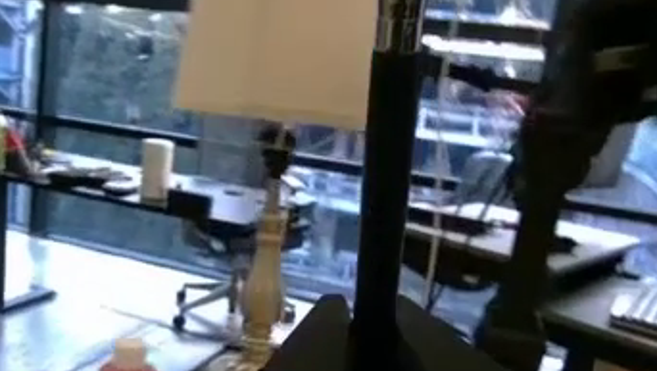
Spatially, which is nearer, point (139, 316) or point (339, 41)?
point (339, 41)

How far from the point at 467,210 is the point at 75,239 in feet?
11.082

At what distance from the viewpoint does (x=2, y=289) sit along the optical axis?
9.877 feet

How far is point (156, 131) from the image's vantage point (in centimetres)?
404.0

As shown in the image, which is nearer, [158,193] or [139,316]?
[158,193]

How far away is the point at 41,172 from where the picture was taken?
2.395m

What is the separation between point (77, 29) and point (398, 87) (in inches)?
176.49

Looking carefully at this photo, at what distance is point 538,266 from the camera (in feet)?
2.339

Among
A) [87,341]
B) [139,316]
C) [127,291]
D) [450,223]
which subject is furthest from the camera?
[127,291]

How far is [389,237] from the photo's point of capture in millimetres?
88

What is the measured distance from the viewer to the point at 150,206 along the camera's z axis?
2243mm

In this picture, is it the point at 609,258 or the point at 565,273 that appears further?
the point at 609,258

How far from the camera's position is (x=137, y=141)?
13.395 ft

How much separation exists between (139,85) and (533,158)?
12.203 feet

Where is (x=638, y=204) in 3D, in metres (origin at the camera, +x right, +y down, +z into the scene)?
(1.615, 0.103, 3.304)

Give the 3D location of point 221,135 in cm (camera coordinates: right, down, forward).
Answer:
(-59.5, -27.4, 344.4)

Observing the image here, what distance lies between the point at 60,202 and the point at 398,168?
4476 mm

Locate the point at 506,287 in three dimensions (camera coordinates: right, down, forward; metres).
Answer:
(0.207, 0.120, 0.732)

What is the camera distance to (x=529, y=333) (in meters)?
0.736

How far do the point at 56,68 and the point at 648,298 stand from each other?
398.4cm

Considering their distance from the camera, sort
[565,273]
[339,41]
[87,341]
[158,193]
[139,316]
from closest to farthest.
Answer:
[339,41] → [565,273] → [158,193] → [87,341] → [139,316]

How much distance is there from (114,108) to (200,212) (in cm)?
218.4

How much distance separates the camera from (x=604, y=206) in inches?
131.90
